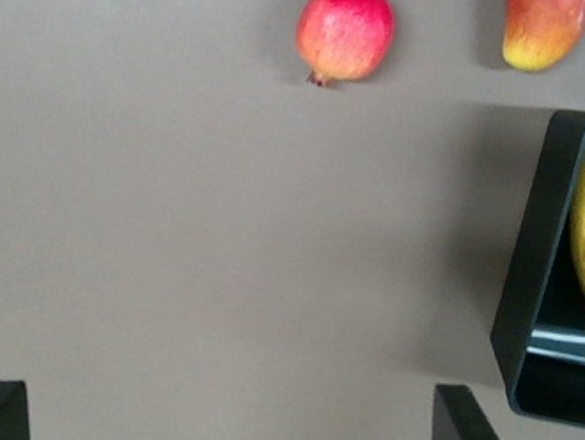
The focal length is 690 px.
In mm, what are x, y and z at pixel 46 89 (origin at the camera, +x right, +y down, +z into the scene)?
(-219, -116, 597)

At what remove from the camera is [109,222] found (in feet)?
2.059

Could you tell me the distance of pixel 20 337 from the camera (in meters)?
0.662

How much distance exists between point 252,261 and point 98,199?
0.151 m

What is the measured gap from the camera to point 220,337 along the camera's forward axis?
65.3 centimetres

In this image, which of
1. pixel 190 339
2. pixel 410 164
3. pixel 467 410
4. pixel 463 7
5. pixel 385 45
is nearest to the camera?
pixel 467 410

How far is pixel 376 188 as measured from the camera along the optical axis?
0.610 metres

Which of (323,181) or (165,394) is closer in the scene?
(323,181)

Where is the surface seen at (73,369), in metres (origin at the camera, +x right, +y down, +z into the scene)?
(-0.211, 0.143, 0.668)

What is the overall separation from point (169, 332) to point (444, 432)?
0.533 m

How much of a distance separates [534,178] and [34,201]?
1.474ft

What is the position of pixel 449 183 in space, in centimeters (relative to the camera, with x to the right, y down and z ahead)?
(13.7, -3.3, 60.7)

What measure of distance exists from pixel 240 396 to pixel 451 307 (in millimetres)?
215

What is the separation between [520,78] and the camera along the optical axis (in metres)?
0.580

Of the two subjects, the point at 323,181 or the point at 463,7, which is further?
the point at 323,181

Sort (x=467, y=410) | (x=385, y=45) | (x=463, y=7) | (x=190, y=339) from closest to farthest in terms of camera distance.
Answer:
(x=467, y=410) → (x=385, y=45) → (x=463, y=7) → (x=190, y=339)

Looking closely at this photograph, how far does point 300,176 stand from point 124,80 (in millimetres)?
176

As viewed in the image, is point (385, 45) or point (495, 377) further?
point (495, 377)

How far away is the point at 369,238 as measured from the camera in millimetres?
622

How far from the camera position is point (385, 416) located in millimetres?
667

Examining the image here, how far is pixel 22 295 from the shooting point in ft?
2.134

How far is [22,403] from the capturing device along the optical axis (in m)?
0.152

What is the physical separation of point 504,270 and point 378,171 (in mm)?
146
